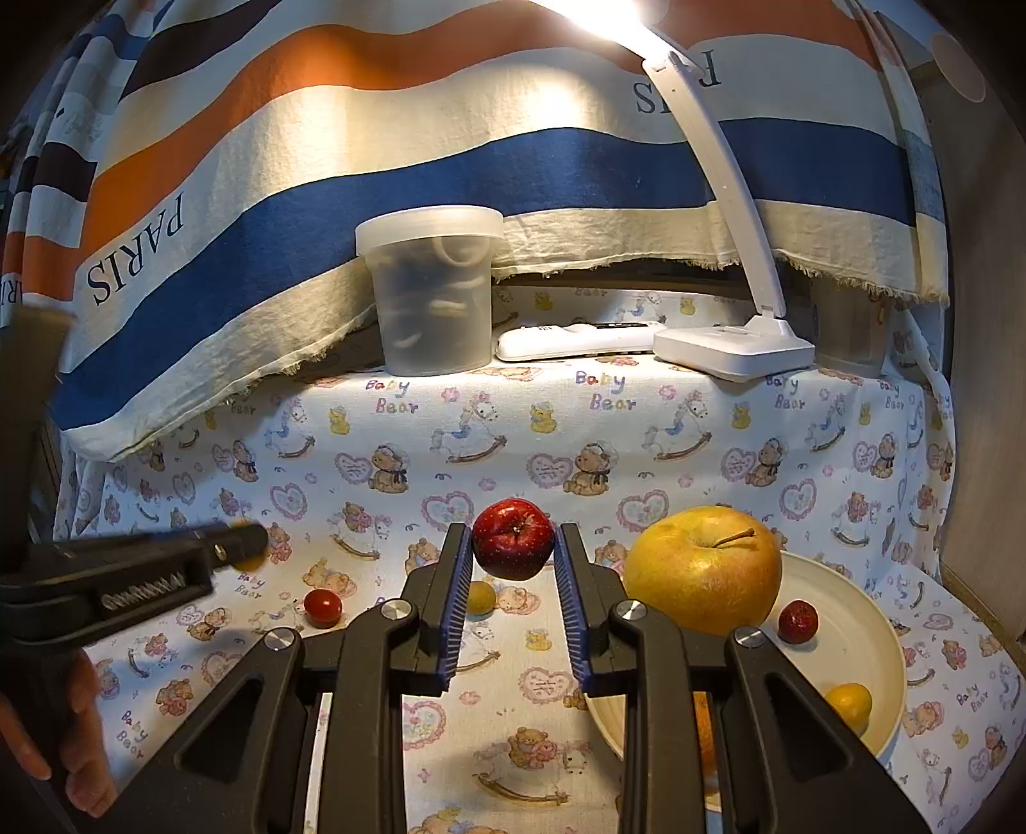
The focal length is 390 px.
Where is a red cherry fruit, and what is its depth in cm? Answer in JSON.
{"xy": [799, 621], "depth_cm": 16.5}
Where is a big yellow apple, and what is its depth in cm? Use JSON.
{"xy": [706, 566], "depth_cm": 15.8}
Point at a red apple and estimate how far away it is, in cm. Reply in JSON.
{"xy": [514, 537], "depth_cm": 11.5}
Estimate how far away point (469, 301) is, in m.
0.245
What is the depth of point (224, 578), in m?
0.250
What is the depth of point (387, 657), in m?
0.062
